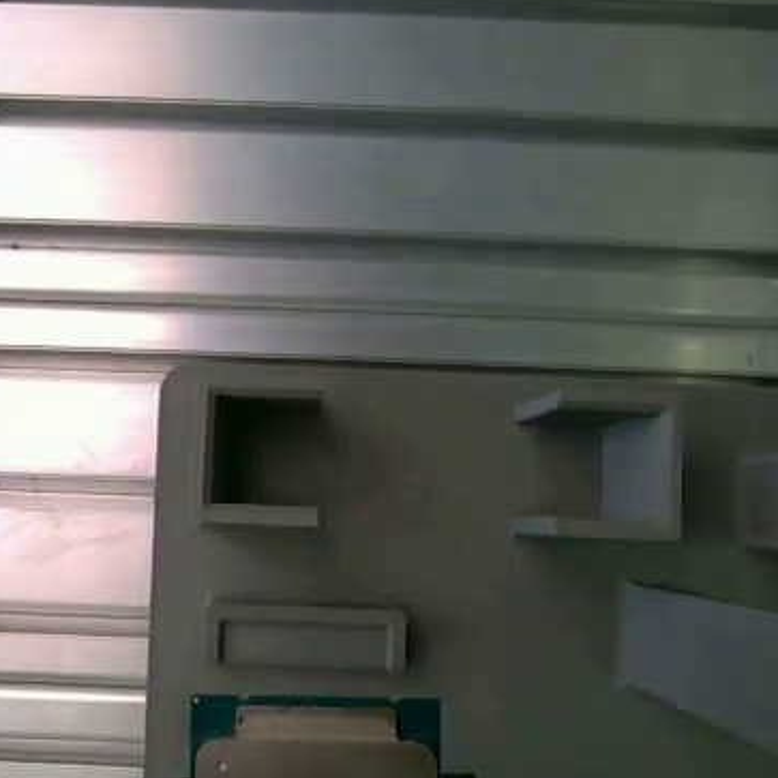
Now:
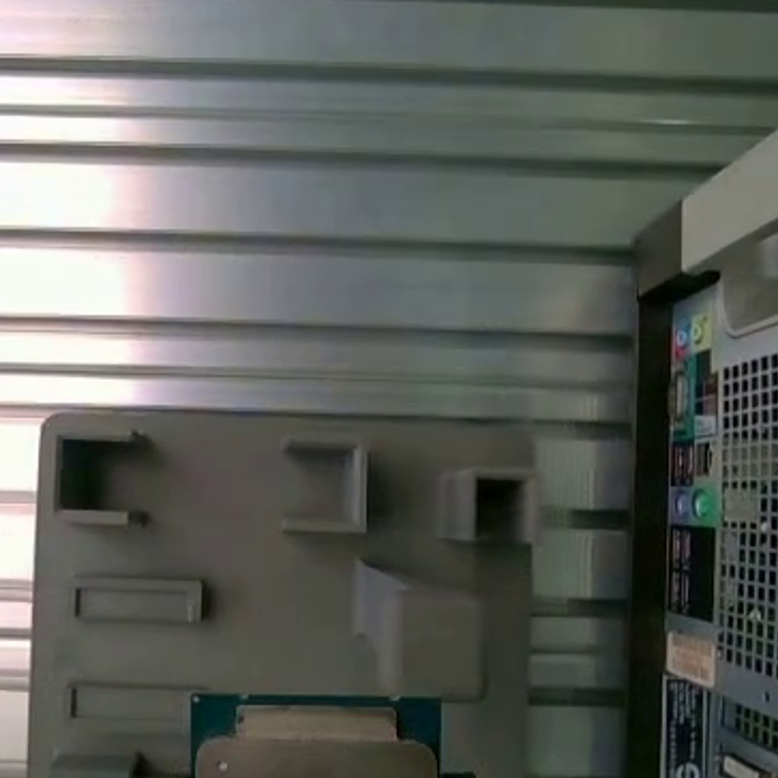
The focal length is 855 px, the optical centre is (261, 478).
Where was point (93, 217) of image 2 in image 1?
[232, 87]
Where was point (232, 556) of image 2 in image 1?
[439, 573]
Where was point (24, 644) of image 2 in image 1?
[134, 698]
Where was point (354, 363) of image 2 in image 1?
[606, 298]
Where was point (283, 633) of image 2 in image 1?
[513, 685]
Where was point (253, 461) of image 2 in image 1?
[469, 436]
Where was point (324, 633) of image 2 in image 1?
[571, 685]
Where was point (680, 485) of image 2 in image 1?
out of view
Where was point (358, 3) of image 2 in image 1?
out of view
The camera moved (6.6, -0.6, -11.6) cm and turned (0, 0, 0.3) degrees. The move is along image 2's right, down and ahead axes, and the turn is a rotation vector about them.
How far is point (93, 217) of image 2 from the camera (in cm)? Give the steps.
Same point in image 1: (232, 87)
Lens distortion: small
With the camera's turn undone = (232, 87) rotated by (0, 0, -0.3) degrees = (230, 87)
Parallax in x = 230 - 93 = 137 px
Pixels from centre = 230 - 261 = -31 px
Depth = (focal length · move right - pixels from centre · move ahead) / parallax = (855 · 6.6 - (-31) · (-11.6)) / 137 = (5643 - 359.6) / 137 = 5283.4 / 137 = 38.6 cm
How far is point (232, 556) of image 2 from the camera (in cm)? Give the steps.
Same point in image 1: (439, 573)
Lens distortion: small
With the camera's turn undone = (439, 573) rotated by (0, 0, -0.3) degrees = (439, 572)
Parallax in x = 439 - 232 = 207 px
Pixels from centre = 439 - 261 = 178 px
Depth = (focal length · move right - pixels from centre · move ahead) / parallax = (855 · 6.6 - 178 · (-11.6)) / 207 = (5643 - (-2064.8)) / 207 = 7707.8 / 207 = 37.2 cm
